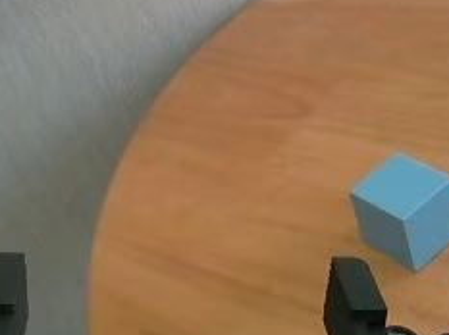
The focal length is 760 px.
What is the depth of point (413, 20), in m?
0.459
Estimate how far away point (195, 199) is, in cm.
39.8
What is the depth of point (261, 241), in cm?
35.5
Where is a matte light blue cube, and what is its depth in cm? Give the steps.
Location: (405, 205)
Edge pixels: (372, 173), (446, 246)
Apparent span = sqrt((446 - 372)^2 + (246 - 173)^2) = 104 px
True span ≈ 4.2 cm
Distance from the camera = focal length * true span / apparent span = 760 * 4.2 / 104 = 30.7 cm
